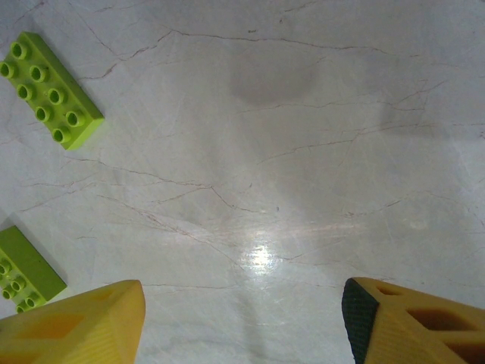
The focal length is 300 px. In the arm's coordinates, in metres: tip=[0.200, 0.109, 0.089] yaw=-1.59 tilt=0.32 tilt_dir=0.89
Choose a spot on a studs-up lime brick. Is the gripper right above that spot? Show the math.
Studs-up lime brick: pixel (32, 68)
Where the gripper would land: (278, 209)
Offset right in the picture ~ -0.138 m
Offset up in the picture ~ 0.079 m
Picture right, in the arm's axes = (cos(yaw), sin(yaw)) = (cos(-1.59), sin(-1.59)) = (-0.019, -1.000)
Picture up, in the arm's axes = (-sin(yaw), cos(yaw)) = (1.000, -0.019)
Move = offset right * picture right + offset up * picture up = -0.138 * (-0.019, -1.000) + 0.079 * (1.000, -0.019) = (0.082, 0.136) m
Goal = tip + move = (0.200, 0.109) + (0.082, 0.136) = (0.282, 0.245) m
Distance to move = sqrt(0.082**2 + 0.136**2) = 0.159 m
Lined up (within 0.02 m)? 0.159 >= 0.02, so no
